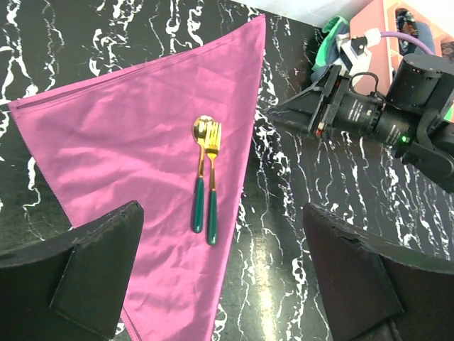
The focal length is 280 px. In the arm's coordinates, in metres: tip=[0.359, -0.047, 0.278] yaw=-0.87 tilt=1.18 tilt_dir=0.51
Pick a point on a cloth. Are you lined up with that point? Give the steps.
Cloth: at (109, 140)
Spot straight below the gripper: (145, 234)
Error right in the picture ≈ -0.060 m
Error up in the picture ≈ 0.127 m
Picture right, in the arm's axes = (cos(yaw), sin(yaw)) = (cos(-0.87), sin(-0.87)) = (0.645, -0.764)
Picture up, in the arm's axes = (-sin(yaw), cos(yaw)) = (0.764, 0.645)
Move = error right × picture right + error up × picture up = -0.060 × (0.645, -0.764) + 0.127 × (0.764, 0.645) = (0.058, 0.128) m
Goal = tip + move = (0.359, -0.047) + (0.058, 0.128) = (0.417, 0.081) m
Length of the move = √(0.058² + 0.128²) = 0.141 m
Lined up (within 0.02 m)? 0.141 ≥ 0.02, so no
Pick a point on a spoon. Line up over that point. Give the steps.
Spoon: at (201, 124)
Spot straight below the gripper: (145, 234)
Error right in the picture ≈ 0.071 m
Error up in the picture ≈ 0.174 m
Picture right, in the arm's axes = (cos(yaw), sin(yaw)) = (cos(-0.87), sin(-0.87)) = (0.645, -0.764)
Picture up, in the arm's axes = (-sin(yaw), cos(yaw)) = (0.764, 0.645)
Move = error right × picture right + error up × picture up = 0.071 × (0.645, -0.764) + 0.174 × (0.764, 0.645) = (0.179, 0.058) m
Goal = tip + move = (0.359, -0.047) + (0.179, 0.058) = (0.538, 0.011) m
Length of the move = √(0.179² + 0.058²) = 0.188 m
Lined up already (within 0.02 m)? 0.188 ≥ 0.02, so no
